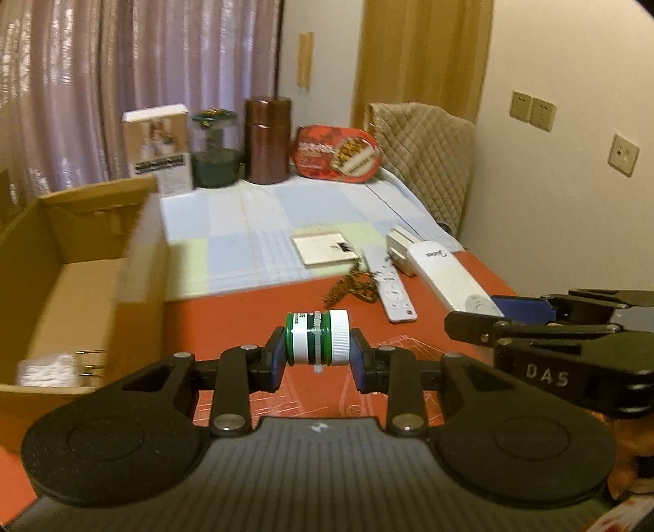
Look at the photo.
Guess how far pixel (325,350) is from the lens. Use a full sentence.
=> Looking through the camera, pixel (325,350) is about 5.4in away.
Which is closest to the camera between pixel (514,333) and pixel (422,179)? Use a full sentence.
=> Of pixel (514,333) and pixel (422,179), the lower depth value goes to pixel (514,333).
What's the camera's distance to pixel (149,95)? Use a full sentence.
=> Pixel (149,95) lies at roughly 44.6in from the camera.
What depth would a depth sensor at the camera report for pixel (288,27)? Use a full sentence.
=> In this image, the depth of pixel (288,27) is roughly 42.0in.
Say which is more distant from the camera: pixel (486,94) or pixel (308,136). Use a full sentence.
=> Depth comparison of pixel (486,94) and pixel (308,136): the farther is pixel (486,94).
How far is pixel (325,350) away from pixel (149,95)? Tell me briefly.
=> Straight-line distance, pixel (325,350) to pixel (149,95): 60.1in.
